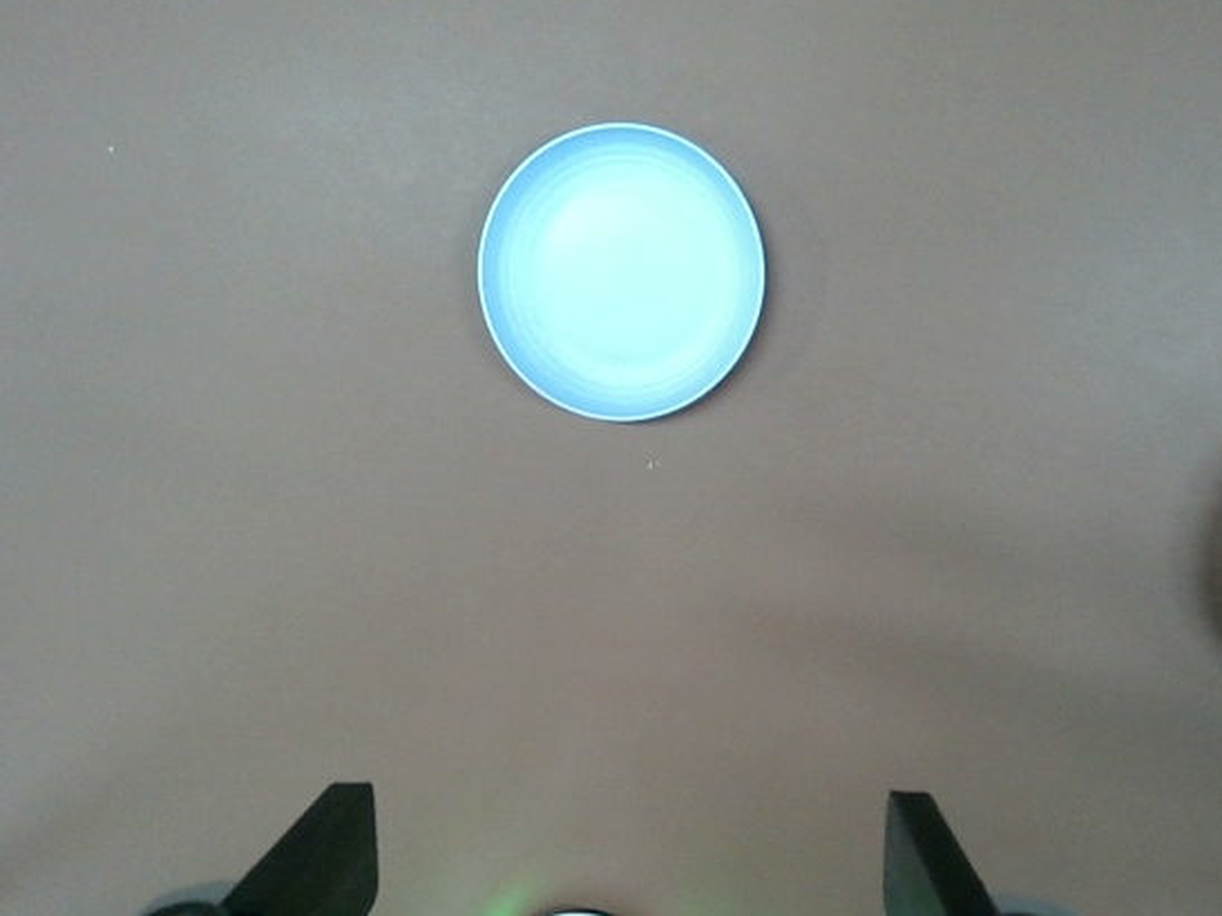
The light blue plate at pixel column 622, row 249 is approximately 20 cm in width.
